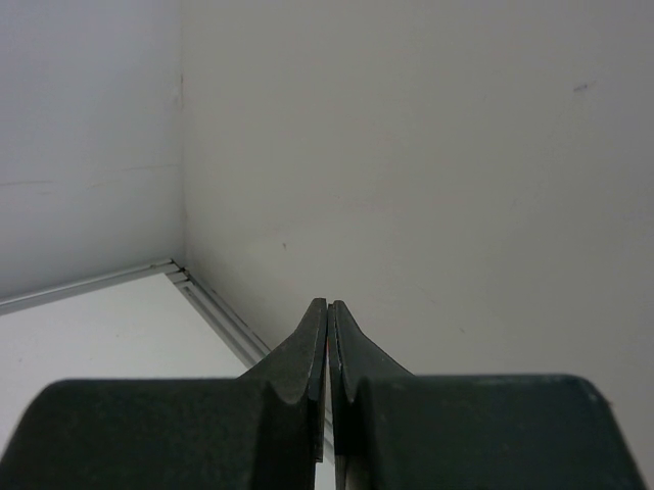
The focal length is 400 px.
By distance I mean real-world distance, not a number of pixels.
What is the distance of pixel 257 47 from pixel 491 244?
0.360 m

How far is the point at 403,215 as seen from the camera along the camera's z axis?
0.390 m

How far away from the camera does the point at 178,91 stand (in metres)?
0.614

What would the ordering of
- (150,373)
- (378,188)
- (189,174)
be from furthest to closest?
(189,174), (150,373), (378,188)

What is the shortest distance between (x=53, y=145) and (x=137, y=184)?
0.414 feet

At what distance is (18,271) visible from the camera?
0.570 m

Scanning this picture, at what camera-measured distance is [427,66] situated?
33.8cm

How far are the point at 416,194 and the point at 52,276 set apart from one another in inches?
22.17

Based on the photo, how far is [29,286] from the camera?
0.588 m

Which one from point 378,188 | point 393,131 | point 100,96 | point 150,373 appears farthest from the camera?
point 100,96

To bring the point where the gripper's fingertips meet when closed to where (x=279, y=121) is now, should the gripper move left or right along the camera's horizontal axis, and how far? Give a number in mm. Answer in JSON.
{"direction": "left", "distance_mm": 64}

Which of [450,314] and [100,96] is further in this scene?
[100,96]

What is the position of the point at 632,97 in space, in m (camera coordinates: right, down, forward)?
(0.185, -0.095, 0.248)

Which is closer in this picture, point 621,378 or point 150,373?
point 621,378

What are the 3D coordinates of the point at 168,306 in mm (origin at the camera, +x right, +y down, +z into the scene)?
(-247, 84, 595)

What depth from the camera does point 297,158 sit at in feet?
1.562

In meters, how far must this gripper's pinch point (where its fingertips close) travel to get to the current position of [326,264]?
0.331

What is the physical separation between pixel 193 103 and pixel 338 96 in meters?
0.301

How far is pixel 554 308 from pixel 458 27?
0.233 m

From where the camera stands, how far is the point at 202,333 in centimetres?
56.3

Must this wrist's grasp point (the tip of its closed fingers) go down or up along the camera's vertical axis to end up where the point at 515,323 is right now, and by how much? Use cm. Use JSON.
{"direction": "down", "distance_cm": 4.0}

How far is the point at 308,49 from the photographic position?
0.428 meters

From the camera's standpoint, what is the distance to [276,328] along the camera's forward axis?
1.906ft

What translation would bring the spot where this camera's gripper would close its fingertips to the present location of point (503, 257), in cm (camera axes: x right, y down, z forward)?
(14.1, -1.5, 18.1)

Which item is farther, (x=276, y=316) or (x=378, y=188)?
(x=276, y=316)

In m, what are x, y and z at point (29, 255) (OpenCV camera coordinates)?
(-0.438, 0.008, 0.570)

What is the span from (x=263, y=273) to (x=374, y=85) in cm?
30.9
